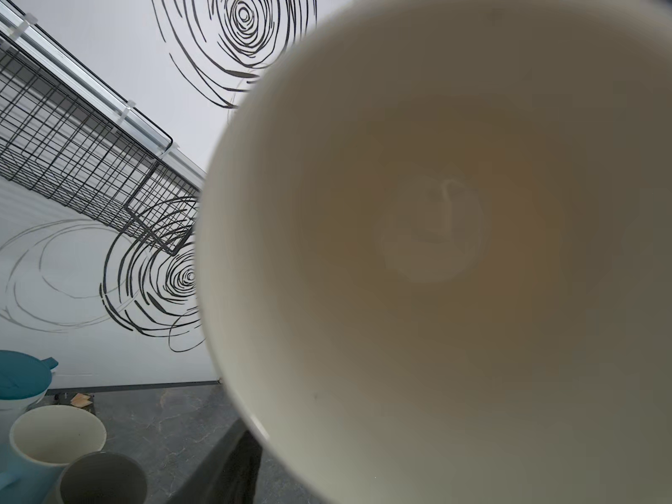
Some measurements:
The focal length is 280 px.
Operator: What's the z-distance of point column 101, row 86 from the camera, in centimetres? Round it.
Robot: 37 cm.
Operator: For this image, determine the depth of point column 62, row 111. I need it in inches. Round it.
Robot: 14 in.
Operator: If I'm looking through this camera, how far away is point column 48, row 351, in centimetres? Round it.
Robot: 48 cm.
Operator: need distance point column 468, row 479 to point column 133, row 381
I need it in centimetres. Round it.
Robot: 77 cm.
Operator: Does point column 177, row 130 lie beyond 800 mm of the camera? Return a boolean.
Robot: False
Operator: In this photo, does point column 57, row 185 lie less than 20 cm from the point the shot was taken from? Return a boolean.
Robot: False
